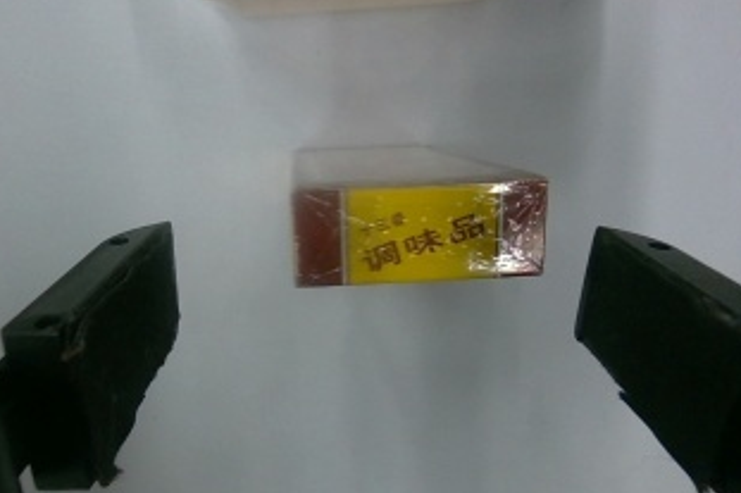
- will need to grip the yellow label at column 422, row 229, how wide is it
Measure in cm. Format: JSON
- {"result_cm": 2}
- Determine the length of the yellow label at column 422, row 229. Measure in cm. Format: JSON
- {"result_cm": 4}
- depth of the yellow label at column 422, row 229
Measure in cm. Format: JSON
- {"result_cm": 12}
